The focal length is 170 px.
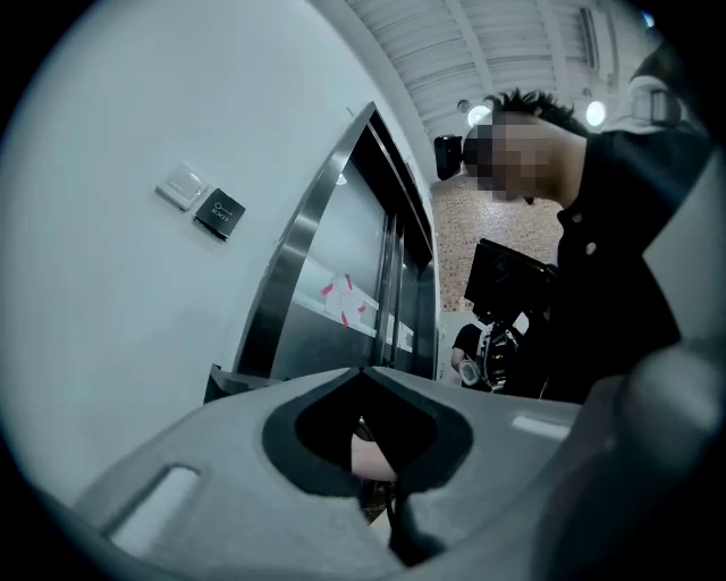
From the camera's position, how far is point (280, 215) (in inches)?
17.24

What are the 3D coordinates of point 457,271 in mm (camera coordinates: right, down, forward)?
(1565, -261, 2646)

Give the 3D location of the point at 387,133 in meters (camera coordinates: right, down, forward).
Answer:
(0.241, -1.589, 1.403)

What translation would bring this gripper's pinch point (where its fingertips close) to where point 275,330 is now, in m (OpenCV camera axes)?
(-0.209, 0.045, 0.245)

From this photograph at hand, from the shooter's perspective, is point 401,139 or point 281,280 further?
point 401,139

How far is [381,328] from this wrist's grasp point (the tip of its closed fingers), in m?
1.07

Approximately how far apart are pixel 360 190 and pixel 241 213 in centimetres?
111.6

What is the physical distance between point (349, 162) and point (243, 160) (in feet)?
3.45

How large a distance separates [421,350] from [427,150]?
427.5 cm

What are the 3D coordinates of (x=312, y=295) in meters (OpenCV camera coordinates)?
(-0.230, 0.037, 0.745)

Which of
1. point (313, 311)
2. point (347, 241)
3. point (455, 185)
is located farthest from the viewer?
point (455, 185)

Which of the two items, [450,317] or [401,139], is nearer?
[450,317]

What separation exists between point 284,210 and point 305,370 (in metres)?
0.61

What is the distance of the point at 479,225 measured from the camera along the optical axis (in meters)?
2.77

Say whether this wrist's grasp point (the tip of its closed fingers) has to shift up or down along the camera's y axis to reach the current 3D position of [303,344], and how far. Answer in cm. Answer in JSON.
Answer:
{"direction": "down", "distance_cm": 18.3}

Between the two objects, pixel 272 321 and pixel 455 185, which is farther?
pixel 455 185

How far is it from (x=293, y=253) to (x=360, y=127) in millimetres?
1053

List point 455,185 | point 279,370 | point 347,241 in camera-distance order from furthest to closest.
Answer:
point 455,185, point 347,241, point 279,370

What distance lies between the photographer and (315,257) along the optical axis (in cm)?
79.1

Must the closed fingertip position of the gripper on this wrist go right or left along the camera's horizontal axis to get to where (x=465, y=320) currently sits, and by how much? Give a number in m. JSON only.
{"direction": "right", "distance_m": 1.240}

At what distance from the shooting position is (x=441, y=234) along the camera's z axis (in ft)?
10.29

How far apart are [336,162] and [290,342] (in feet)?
2.46

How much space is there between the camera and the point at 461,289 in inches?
97.73

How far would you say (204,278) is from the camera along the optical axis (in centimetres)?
27.0

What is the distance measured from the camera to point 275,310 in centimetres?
36.0

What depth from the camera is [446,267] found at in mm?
2790

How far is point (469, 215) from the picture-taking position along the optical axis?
2.98 metres
